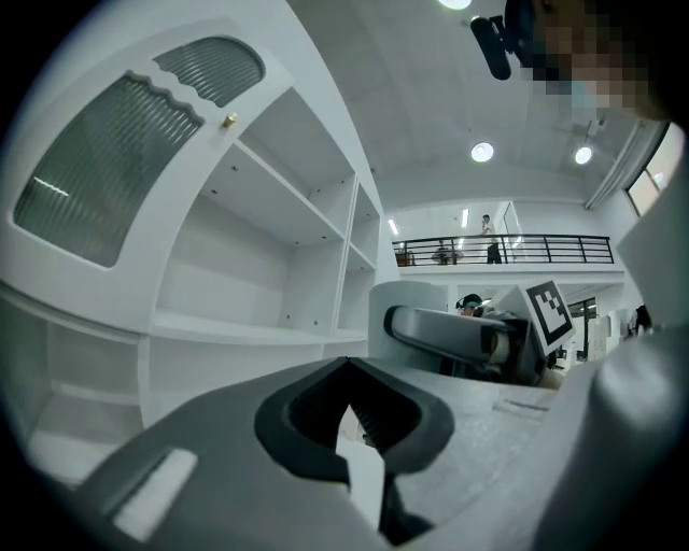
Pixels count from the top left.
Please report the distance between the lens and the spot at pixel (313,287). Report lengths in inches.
Roughly 20.4 inches
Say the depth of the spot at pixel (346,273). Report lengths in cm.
Roughly 81.3 centimetres
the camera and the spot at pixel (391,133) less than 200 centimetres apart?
No
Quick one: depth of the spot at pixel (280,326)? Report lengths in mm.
Roughly 544 millimetres
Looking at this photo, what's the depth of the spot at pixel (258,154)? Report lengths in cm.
Roughly 46.2 centimetres
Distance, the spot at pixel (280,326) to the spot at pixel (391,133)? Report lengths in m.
Roughly 4.604 metres
